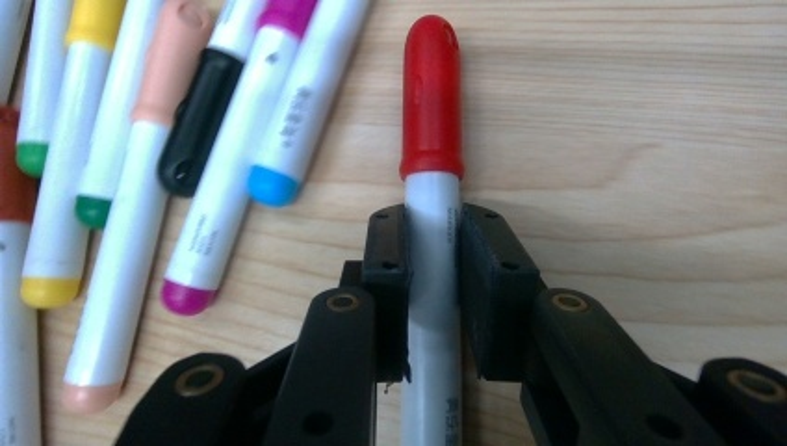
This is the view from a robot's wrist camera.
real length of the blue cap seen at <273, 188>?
around 14 millimeters
